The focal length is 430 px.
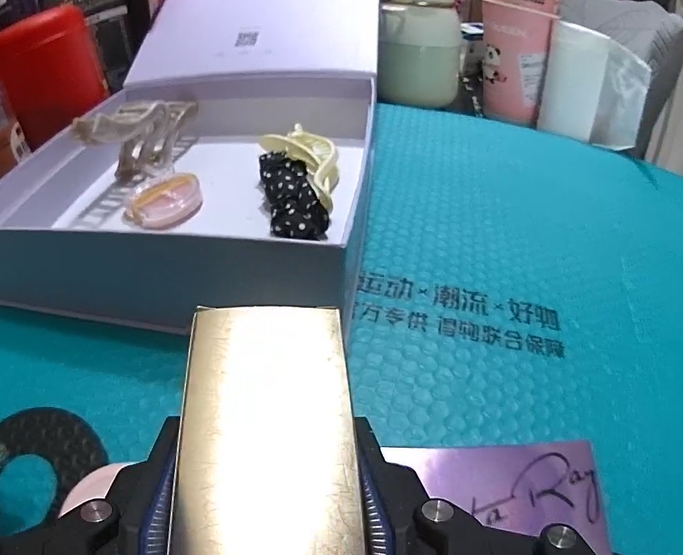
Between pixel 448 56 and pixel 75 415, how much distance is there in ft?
1.412

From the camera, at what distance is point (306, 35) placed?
325 millimetres

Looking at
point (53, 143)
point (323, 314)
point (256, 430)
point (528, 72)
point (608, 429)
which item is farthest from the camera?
point (528, 72)

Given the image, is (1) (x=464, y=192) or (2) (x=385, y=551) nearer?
(2) (x=385, y=551)

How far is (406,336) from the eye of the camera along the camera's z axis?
0.194 m

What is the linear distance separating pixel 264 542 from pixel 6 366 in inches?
7.10

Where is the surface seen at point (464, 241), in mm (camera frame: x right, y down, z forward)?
(73, -22, 247)

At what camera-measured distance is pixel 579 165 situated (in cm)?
33.0

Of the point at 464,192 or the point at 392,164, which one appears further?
the point at 392,164

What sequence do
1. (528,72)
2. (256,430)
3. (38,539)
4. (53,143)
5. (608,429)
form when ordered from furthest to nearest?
(528,72) > (53,143) > (608,429) > (256,430) > (38,539)

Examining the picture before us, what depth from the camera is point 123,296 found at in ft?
0.586

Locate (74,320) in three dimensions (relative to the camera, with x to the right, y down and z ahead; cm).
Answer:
(-13.9, 2.1, 19.3)

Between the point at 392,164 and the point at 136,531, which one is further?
the point at 392,164

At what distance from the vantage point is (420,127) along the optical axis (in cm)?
36.1

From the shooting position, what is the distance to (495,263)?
0.768ft

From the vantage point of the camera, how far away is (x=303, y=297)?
0.540ft

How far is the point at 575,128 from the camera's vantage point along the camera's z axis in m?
0.375

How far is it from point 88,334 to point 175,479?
13.6 cm

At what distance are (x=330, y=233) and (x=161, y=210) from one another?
10.6 centimetres

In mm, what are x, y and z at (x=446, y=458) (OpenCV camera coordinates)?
(37, 59, 133)

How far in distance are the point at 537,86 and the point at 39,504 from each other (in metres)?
0.505

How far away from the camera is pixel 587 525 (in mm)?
111

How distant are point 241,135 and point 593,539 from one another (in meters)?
0.363
